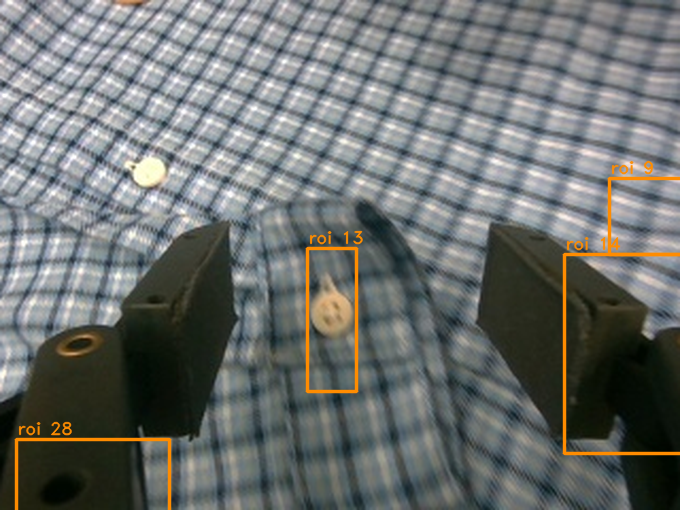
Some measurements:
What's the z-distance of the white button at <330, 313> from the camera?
4.3 in
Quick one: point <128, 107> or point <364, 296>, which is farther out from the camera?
Point <128, 107>
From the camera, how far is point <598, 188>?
5.0 in
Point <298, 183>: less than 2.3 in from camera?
No
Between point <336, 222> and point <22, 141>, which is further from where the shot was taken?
Point <22, 141>
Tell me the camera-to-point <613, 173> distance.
5.0 in
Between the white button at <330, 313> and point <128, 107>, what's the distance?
4.0 in
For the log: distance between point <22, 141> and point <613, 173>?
7.2 in
